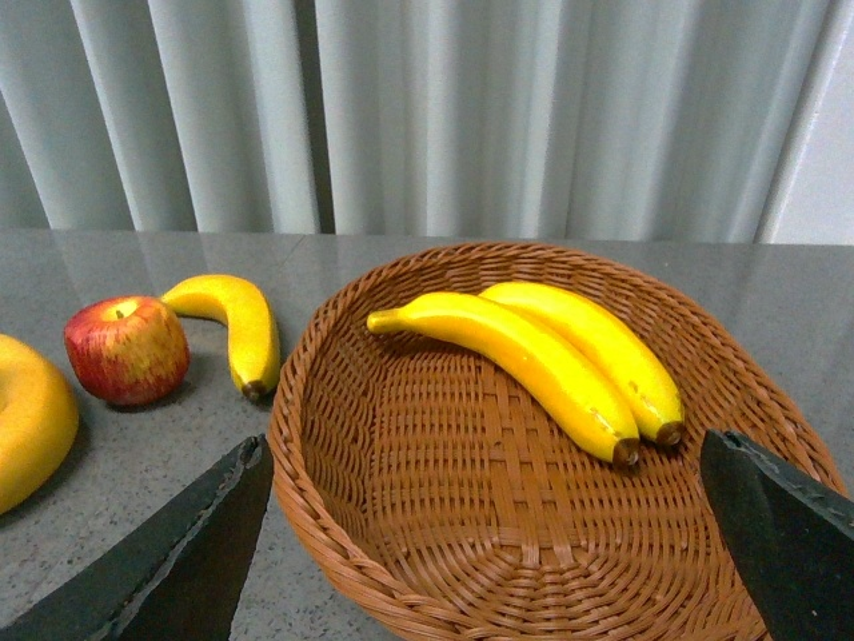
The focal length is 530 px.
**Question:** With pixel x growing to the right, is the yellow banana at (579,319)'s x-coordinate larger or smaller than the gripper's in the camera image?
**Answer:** Larger

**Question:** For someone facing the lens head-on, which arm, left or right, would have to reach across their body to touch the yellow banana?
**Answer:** Right

